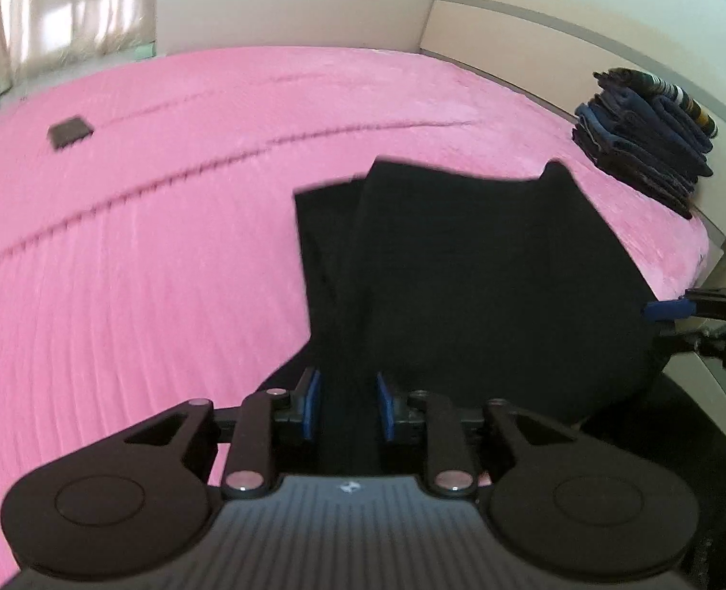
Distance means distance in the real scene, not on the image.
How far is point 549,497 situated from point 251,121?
55.1 centimetres

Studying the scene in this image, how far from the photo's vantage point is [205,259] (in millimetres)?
263

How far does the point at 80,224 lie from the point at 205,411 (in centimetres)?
31.7

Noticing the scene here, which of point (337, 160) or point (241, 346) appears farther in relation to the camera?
point (337, 160)

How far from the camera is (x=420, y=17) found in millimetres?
1169

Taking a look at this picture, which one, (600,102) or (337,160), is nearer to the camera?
(337,160)

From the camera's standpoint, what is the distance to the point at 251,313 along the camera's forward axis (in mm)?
234

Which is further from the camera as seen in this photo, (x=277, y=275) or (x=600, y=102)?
(x=600, y=102)

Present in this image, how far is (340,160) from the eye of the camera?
1.352 ft

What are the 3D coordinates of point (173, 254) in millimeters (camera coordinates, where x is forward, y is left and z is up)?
(262, 154, 34)

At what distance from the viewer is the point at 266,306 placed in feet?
0.790

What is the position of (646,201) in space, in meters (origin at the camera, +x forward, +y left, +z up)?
(0.588, -0.631, 0.209)

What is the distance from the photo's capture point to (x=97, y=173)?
1.104ft

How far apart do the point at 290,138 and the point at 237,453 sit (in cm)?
45.2

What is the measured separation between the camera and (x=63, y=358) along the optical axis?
179 millimetres

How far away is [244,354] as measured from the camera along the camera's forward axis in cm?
21.2

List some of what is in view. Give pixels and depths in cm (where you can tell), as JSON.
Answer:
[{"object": "black garment", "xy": [476, 274]}, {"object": "pink bedspread", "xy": [141, 274], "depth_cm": 24.2}]

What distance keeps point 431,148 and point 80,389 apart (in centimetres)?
50.5
